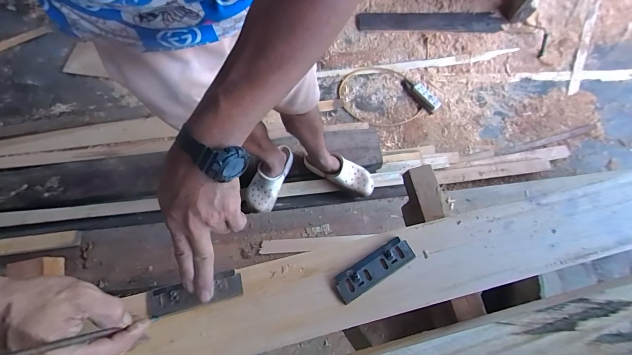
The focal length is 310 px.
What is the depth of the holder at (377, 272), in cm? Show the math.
Opposite edges: (336, 294), (409, 246)
Physical size ≈ 11.0 cm
Apparent size = √((409 - 336)² + (294 - 246)²) = 87 px
Distance from the camera = focal length · physical size / apparent size = 310 · 11.0 / 87 = 39.2 cm
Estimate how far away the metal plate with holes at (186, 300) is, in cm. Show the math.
Opposite edges: (146, 306), (241, 280)
Physical size ≈ 12.0 cm
Apparent size = √((241 - 146)² + (306 - 280)²) = 98 px
Distance from the camera = focal length · physical size / apparent size = 310 · 12.0 / 98 = 38.0 cm
